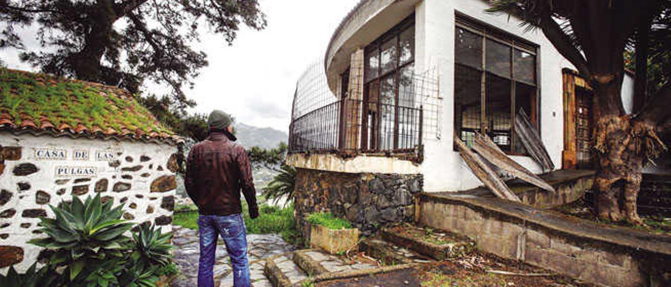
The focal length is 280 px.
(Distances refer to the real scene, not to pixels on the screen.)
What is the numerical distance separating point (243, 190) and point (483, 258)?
312cm

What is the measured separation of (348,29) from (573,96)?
6.48m

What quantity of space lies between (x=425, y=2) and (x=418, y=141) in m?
2.63

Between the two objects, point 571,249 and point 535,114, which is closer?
point 571,249

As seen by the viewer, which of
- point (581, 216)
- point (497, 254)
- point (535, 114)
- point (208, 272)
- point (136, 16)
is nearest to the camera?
point (208, 272)

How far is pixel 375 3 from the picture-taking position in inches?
244

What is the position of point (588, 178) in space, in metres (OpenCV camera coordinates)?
(5.86, 0.81, 6.45)

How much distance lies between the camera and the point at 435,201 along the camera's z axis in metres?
4.55

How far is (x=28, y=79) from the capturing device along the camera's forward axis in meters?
4.35

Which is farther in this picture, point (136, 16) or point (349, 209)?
point (136, 16)

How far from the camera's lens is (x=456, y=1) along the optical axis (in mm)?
5656

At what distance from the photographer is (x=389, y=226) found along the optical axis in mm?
4652

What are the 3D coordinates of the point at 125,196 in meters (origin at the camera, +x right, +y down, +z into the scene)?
(-2.94, 0.74, 3.90)

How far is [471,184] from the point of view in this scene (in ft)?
18.2

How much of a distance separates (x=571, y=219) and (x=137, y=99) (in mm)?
9533

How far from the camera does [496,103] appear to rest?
31.5ft

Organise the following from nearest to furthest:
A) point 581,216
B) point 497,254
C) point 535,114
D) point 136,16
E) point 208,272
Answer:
point 208,272
point 497,254
point 581,216
point 535,114
point 136,16

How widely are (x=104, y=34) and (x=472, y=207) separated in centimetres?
799

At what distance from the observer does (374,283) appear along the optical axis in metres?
2.97

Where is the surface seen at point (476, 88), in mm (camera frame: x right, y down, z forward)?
(4523, -1777, 8961)

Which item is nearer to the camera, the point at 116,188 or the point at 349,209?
the point at 116,188

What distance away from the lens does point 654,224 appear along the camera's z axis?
383cm

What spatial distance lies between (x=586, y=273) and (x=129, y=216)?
219 inches
